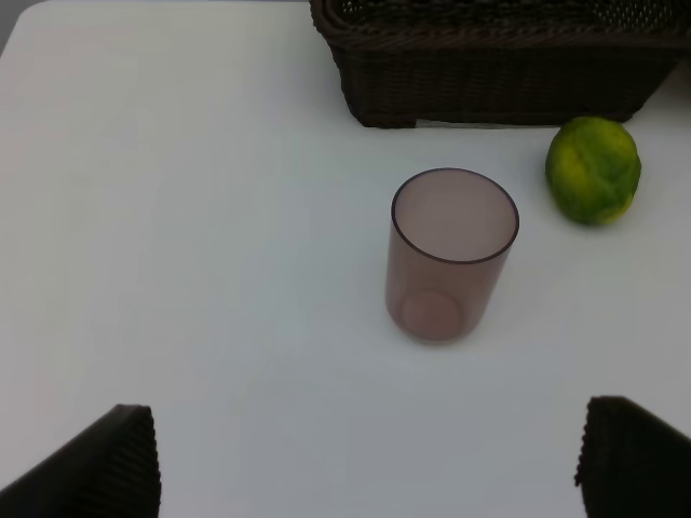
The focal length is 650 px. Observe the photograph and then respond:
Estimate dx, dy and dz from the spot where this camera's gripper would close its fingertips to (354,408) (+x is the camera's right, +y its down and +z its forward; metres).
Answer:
(-0.001, 0.055, 0.256)

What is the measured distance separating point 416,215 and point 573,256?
0.151 meters

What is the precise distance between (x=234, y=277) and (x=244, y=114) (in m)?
0.166

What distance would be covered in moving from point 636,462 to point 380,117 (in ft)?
1.439

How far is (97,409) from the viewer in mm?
376

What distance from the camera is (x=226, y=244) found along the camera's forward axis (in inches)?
17.85

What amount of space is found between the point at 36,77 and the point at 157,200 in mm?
187

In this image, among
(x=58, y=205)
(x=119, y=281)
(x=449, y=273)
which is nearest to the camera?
(x=449, y=273)

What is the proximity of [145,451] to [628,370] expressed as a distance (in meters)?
0.350

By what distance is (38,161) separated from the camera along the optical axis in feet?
1.632

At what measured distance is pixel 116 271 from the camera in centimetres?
43.6

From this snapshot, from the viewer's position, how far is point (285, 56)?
589mm

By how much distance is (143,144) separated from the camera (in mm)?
513

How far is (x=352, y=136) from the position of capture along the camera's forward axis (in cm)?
52.5

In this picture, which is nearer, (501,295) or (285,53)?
(501,295)

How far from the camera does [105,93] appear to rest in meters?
0.550

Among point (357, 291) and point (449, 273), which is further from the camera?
point (357, 291)

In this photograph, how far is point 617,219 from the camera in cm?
45.2

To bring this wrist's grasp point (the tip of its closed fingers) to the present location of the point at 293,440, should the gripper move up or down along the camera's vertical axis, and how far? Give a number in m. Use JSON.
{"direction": "down", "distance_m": 0.070}

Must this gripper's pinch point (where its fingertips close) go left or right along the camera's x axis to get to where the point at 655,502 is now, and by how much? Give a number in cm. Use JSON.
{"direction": "right", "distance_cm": 4.1}

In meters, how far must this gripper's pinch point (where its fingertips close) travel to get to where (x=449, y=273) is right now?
0.215

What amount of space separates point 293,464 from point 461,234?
0.157 metres

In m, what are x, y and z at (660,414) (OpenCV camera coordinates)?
(0.178, 0.088, 0.380)

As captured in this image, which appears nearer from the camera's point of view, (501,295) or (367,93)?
(501,295)

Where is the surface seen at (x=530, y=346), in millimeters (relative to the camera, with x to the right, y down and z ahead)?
(112, 52, 408)

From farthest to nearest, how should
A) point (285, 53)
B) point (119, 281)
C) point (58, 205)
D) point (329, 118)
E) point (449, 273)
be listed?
point (285, 53) → point (329, 118) → point (58, 205) → point (119, 281) → point (449, 273)

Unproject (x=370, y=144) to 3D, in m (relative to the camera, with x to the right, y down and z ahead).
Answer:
(0.016, -0.094, 0.521)
